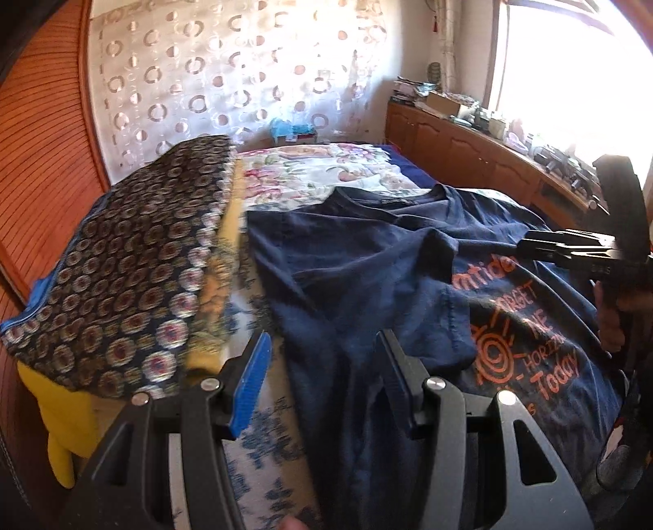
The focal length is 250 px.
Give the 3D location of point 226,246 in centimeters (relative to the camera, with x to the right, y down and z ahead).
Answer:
(-8.1, -2.0, 19.6)

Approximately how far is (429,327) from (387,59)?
229.1 cm

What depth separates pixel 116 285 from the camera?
0.406ft

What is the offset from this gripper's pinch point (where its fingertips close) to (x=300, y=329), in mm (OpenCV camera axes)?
(-17, 8, 49)

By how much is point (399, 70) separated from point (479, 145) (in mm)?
1116

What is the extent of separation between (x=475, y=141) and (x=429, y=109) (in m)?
0.499

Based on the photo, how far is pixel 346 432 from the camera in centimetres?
13.6

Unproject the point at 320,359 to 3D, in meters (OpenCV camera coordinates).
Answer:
(-0.003, 0.063, 0.170)

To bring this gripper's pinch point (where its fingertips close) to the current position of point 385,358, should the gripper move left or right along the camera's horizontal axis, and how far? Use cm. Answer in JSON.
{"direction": "right", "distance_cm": 2.5}

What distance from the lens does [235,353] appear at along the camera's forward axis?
17.3 centimetres

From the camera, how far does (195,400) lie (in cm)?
6.4

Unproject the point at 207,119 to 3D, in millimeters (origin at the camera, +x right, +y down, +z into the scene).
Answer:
(-853, -1109, 1447)

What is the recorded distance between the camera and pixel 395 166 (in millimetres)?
1130

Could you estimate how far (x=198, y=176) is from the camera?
21.4cm

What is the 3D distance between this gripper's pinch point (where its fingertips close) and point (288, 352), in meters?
0.053

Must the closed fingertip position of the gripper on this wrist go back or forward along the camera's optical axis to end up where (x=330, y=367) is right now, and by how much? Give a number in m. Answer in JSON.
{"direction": "forward", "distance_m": 0.038}

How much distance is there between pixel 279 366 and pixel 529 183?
1.450 m

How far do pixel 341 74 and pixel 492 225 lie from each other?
188.9cm

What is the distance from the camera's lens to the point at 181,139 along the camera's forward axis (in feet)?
4.800

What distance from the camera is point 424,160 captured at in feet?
5.550

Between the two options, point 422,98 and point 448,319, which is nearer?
point 448,319

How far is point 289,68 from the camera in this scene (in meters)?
1.390

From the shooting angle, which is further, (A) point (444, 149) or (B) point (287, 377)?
(A) point (444, 149)

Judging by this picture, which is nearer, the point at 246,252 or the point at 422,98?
the point at 246,252

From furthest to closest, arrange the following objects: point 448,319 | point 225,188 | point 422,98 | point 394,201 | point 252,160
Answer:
point 422,98
point 252,160
point 394,201
point 225,188
point 448,319

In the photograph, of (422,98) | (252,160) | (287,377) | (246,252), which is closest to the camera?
(287,377)

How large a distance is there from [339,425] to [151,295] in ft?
0.461
